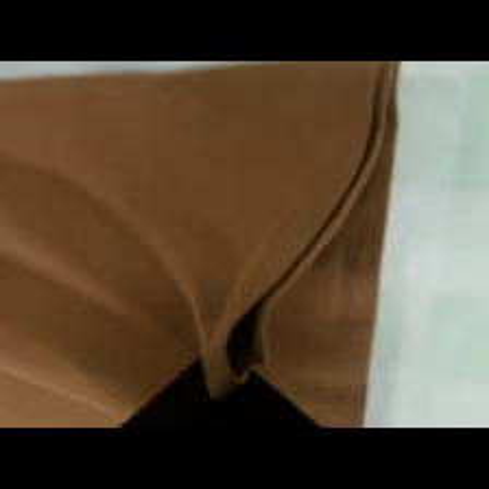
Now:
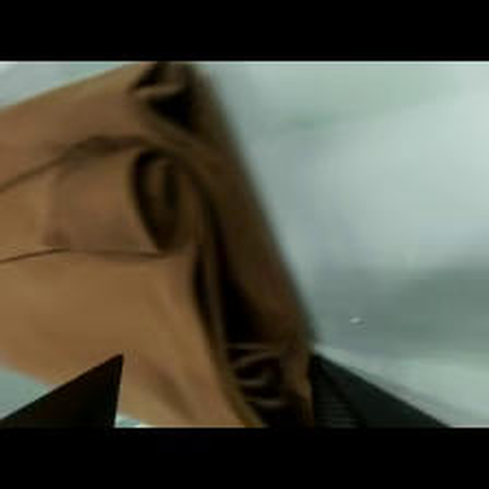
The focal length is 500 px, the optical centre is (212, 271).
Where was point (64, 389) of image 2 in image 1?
on the gripper
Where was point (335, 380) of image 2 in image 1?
on the gripper
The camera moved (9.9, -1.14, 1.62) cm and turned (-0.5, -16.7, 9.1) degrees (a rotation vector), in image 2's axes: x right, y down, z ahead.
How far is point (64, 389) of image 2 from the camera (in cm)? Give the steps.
Match in image 1: it moves with the camera, so can't triangulate
Estimated depth ≈ 15.7 cm
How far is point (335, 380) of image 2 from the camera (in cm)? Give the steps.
Match in image 1: it moves with the camera, so can't triangulate
Estimated depth ≈ 16.8 cm
